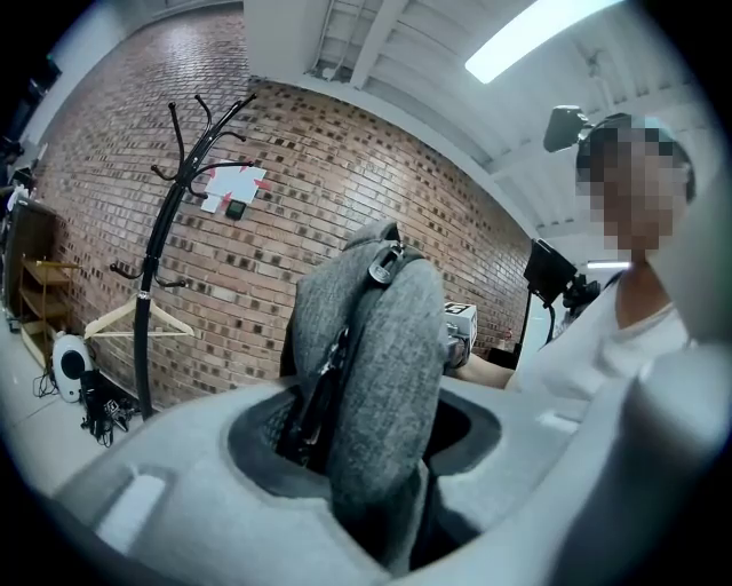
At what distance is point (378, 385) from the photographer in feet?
0.22

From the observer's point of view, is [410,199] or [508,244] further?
[508,244]

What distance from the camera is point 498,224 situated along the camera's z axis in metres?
1.35

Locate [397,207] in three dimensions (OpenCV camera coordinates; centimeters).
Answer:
(18.3, -50.8, 97.6)

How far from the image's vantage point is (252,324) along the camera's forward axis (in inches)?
29.25

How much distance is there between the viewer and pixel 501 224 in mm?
1374

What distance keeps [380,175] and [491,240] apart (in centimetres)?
111.7

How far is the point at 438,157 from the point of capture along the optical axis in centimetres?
108.2

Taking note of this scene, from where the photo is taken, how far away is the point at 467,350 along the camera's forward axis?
0.890ft

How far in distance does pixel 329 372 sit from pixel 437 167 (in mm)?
1498

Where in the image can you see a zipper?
[380,261]

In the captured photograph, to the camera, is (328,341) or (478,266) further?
(478,266)

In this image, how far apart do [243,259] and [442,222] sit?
122.1 cm

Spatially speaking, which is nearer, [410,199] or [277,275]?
[277,275]

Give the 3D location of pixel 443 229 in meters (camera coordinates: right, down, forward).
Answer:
(0.527, -0.431, 1.103)

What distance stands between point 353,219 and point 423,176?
632 mm

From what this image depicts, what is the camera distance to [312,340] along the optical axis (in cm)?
7.9

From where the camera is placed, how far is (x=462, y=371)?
0.28m
